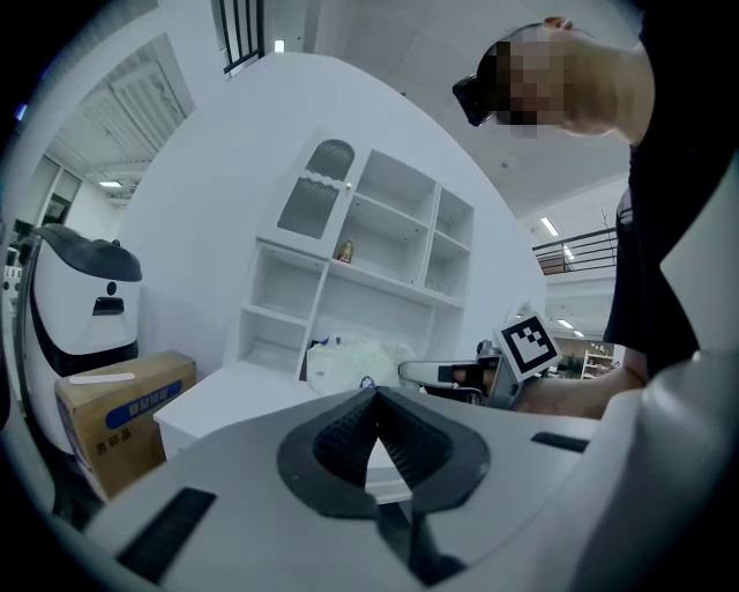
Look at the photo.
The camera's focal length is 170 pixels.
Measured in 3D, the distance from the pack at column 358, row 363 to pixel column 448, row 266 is ninety-seven centimetres.
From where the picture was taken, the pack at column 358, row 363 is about twenty centimetres away.
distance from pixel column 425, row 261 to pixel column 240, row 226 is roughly ninety-seven centimetres
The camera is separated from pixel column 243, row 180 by seventy-five centimetres.
